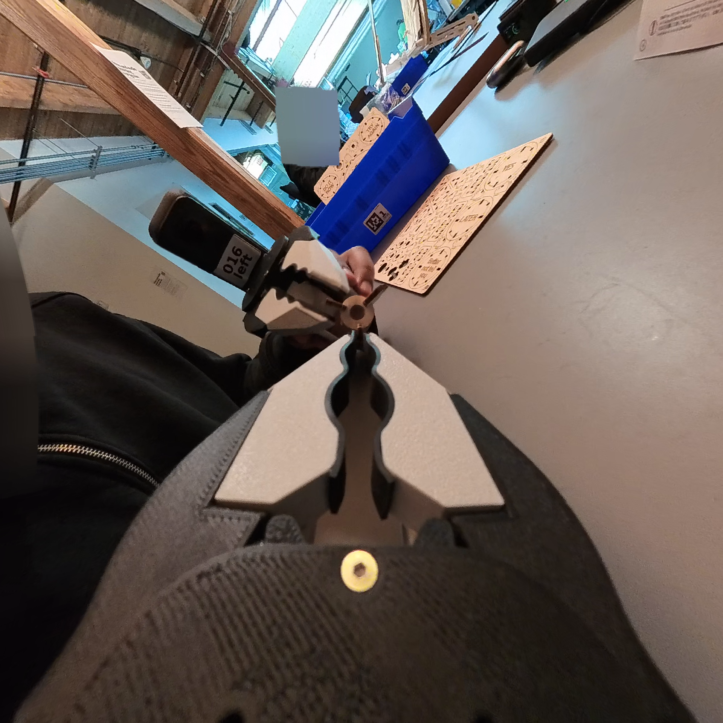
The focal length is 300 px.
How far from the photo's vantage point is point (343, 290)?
6.33 inches

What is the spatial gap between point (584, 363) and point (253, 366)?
38.3 cm

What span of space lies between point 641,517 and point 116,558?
5.68 inches

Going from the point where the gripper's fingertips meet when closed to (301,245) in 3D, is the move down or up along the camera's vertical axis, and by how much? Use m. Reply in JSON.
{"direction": "up", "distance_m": 0.068}

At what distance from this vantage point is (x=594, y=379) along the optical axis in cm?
13.4

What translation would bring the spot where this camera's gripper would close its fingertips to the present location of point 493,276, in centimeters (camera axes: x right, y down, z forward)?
(10.0, -5.0, 7.7)

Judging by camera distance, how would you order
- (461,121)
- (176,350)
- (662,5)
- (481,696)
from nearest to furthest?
(481,696)
(662,5)
(176,350)
(461,121)

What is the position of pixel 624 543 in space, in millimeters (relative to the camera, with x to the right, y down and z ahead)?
(86, 59, 99)

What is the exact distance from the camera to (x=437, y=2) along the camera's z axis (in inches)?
150.71

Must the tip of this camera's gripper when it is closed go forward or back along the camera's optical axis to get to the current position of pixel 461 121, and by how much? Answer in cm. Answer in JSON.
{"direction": "forward", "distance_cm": 39.2}

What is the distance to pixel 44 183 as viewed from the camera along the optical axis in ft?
10.830

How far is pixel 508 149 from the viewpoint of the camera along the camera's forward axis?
331 mm

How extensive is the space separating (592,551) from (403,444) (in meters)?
0.041

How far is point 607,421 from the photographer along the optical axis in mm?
122

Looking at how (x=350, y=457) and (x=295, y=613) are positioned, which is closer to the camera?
(x=295, y=613)

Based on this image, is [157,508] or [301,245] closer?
[157,508]

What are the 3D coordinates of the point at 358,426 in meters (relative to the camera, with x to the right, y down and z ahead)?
(-0.002, 0.055, 0.256)

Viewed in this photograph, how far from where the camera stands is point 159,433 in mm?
272

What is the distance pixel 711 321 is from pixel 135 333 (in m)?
0.448

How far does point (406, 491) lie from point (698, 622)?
0.090m

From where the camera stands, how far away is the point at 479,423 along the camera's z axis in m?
0.084

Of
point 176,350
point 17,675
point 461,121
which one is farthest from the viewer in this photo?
point 461,121

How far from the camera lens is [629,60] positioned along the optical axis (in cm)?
25.0

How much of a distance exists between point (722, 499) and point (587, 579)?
0.076 metres

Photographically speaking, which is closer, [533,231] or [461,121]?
[533,231]

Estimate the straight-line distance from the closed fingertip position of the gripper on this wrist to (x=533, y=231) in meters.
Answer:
0.166

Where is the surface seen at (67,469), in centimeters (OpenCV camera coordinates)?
(-19.7, 7.2, 20.3)
